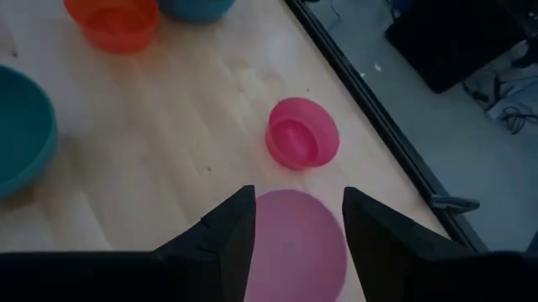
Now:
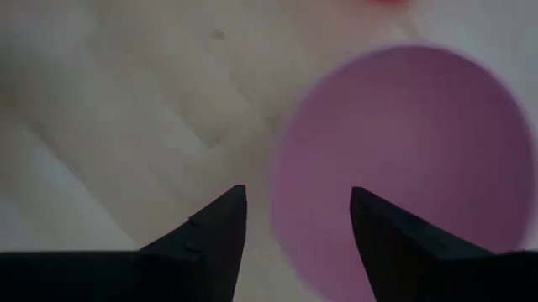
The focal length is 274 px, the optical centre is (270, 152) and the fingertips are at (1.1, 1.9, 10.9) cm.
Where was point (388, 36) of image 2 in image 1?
[293, 185]
